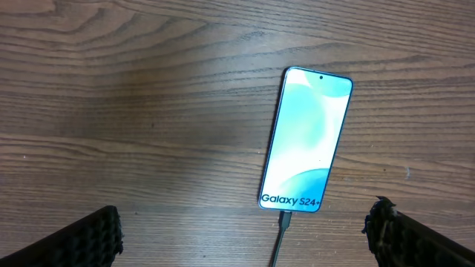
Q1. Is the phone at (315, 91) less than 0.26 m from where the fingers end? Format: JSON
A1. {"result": true}

